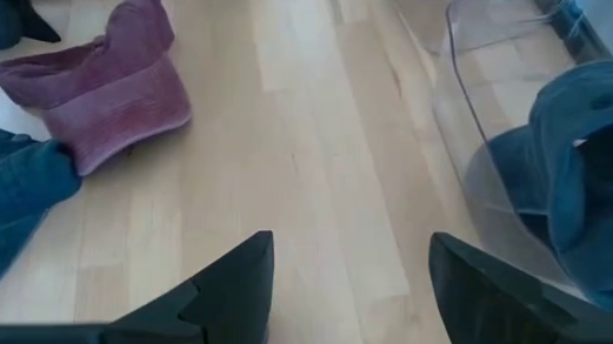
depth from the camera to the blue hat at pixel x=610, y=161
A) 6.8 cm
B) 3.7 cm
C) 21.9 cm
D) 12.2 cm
C) 21.9 cm
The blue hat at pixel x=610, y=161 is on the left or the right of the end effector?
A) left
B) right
B) right
